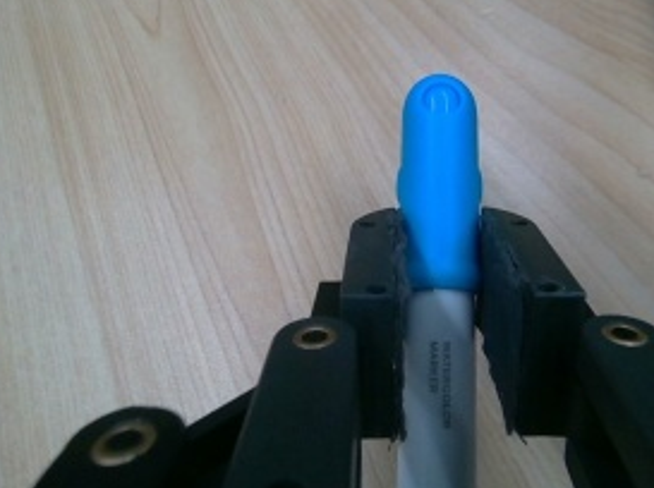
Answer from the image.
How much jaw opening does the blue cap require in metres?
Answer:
0.017 m.
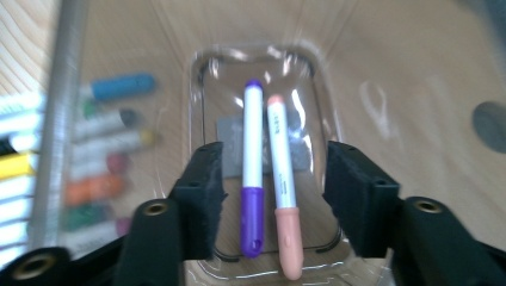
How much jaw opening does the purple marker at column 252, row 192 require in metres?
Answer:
0.014 m.
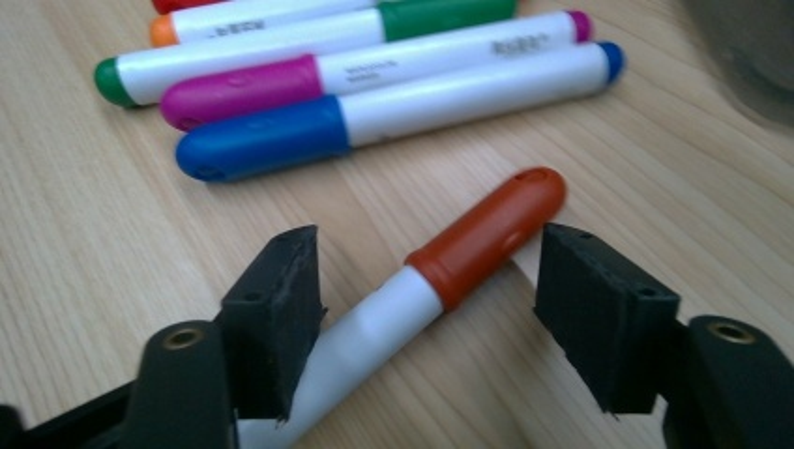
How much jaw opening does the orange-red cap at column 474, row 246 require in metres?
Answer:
0.015 m.
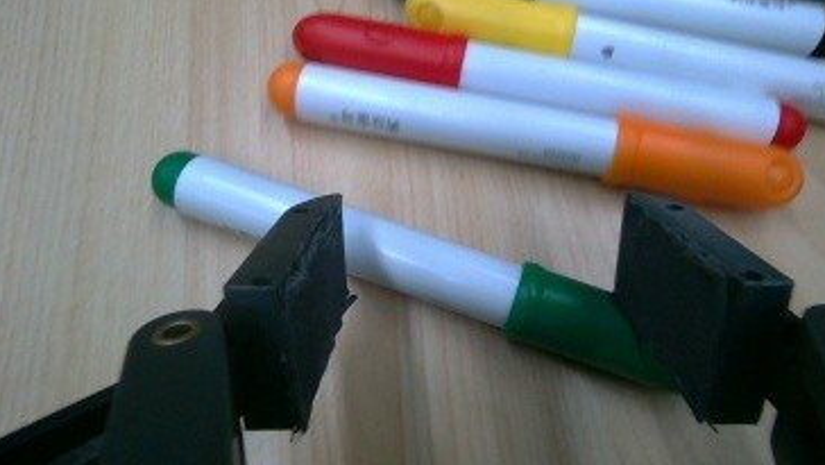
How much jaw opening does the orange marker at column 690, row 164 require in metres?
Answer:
0.014 m.
